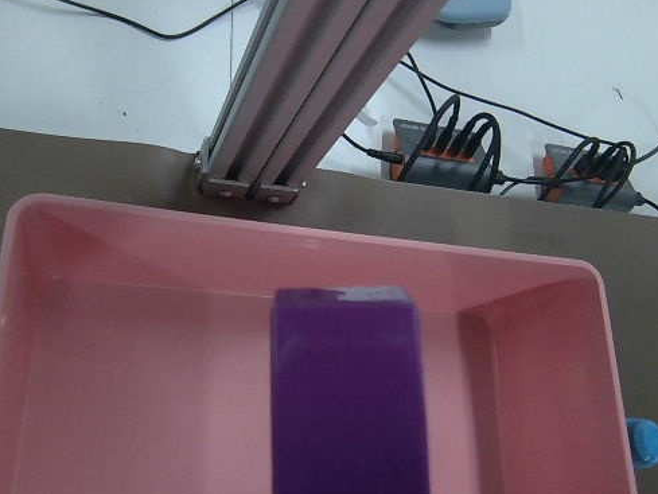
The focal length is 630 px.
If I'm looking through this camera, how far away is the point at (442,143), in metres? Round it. The depth is 0.58 metres.
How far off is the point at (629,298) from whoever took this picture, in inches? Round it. Roughly 20 inches from the viewpoint.
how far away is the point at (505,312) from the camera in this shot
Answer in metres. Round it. About 0.44 metres from the camera.
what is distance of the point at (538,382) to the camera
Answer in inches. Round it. I'd estimate 16 inches.
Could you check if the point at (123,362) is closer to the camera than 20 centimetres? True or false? false
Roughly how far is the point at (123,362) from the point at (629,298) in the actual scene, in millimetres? I get 394 millimetres.
